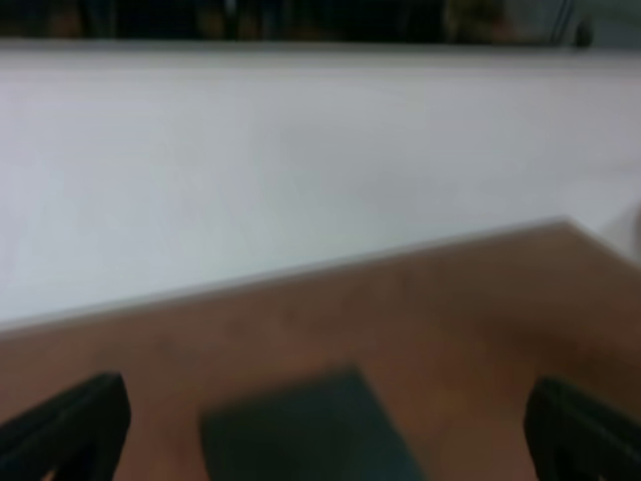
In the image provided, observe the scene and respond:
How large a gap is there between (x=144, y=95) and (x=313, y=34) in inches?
11.53

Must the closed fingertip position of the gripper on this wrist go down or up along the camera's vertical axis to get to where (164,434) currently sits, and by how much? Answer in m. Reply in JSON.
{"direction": "down", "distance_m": 0.208}

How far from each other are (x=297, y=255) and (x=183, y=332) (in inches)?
9.97

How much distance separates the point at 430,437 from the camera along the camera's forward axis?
0.568 metres

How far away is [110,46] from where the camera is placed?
554 mm

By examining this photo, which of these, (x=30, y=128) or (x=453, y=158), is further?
(x=453, y=158)

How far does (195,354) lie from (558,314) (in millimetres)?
640

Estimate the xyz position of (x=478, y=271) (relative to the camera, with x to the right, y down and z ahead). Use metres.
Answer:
(0.320, 0.063, 0.870)

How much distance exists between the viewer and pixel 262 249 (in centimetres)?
78.7

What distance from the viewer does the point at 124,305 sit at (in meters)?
0.710

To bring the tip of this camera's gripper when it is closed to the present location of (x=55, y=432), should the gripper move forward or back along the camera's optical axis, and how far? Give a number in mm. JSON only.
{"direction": "back", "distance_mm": 24}

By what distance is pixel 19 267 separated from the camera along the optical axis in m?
0.629

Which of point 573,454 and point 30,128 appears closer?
point 573,454

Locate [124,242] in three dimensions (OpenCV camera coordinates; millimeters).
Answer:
(-302, 3, 676)

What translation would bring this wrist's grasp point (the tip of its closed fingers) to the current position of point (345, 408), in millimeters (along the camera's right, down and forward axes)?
(28, 159, 403)

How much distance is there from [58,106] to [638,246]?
1.444 meters

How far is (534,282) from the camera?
858 mm

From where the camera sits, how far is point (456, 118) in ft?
2.667

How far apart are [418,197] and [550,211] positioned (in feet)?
1.458

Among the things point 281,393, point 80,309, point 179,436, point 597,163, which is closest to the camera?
point 281,393

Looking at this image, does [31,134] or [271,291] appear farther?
[271,291]

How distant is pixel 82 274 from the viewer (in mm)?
673

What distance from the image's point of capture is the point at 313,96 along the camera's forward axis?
2.230ft

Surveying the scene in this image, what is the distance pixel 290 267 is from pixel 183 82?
0.375 metres

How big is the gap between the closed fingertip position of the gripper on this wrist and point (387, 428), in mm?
432

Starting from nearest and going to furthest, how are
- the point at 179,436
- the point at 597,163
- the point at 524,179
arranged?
the point at 179,436, the point at 524,179, the point at 597,163

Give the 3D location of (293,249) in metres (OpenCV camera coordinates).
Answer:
(-0.050, 0.016, 0.816)
